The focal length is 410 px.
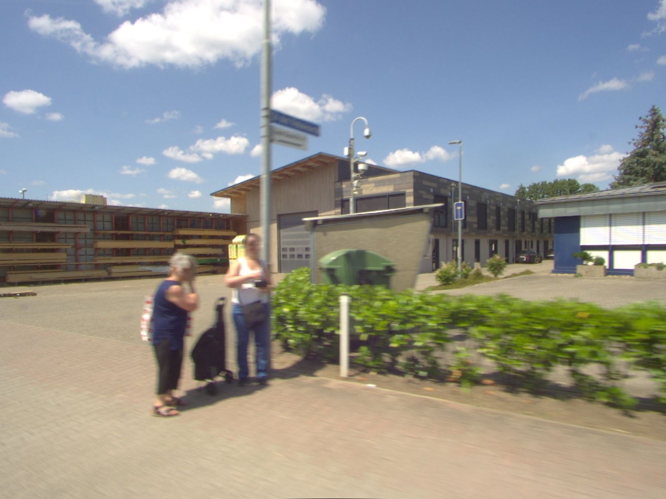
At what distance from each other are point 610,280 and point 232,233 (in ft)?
112

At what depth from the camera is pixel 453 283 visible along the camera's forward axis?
53.2 ft

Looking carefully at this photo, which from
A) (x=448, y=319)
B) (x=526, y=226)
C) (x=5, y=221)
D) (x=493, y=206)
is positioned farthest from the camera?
(x=526, y=226)

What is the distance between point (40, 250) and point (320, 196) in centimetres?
2220

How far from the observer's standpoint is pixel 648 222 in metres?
16.4

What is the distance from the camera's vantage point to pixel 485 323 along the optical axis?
164 inches

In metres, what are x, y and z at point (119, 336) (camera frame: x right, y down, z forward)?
(-3.68, 1.43, 7.00)

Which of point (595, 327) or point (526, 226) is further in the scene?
point (526, 226)

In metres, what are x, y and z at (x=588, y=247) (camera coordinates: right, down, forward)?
(12.58, -0.10, 20.15)

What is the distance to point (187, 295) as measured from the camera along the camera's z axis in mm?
3736

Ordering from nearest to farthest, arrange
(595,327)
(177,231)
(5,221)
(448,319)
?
(595,327), (448,319), (5,221), (177,231)

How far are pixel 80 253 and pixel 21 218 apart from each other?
4636 millimetres

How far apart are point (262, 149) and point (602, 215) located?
17.7 metres

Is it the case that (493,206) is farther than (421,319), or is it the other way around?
(493,206)

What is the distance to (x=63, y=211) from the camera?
3222 centimetres

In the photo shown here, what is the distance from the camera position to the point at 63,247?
102 ft

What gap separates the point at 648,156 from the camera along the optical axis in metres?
32.8

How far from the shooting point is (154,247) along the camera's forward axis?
120ft

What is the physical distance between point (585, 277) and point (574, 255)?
3.38ft

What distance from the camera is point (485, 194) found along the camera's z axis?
131ft

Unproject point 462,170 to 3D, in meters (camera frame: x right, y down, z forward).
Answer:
(5.92, -3.47, 18.81)

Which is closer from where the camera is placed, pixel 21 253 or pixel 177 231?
pixel 21 253

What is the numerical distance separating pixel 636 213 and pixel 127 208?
1345 inches
